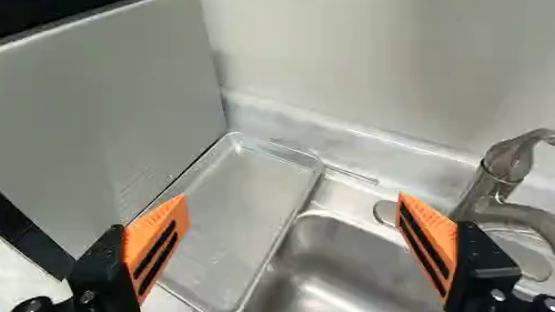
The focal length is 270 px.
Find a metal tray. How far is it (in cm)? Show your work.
Pixel: (246, 189)
Endpoints: (175, 294), (263, 141)
Size in the image = √((263 − 175)² + (294 − 141)²) = 177 px
Real size ≈ 32.4 cm
Distance from the camera = focal length × real size / size in the image = 270 × 32.4 / 177 = 49.4 cm
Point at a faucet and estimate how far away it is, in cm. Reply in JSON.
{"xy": [477, 203], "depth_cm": 35.5}
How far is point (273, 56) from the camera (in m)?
0.516
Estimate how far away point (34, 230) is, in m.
0.306
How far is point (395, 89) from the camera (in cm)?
44.9
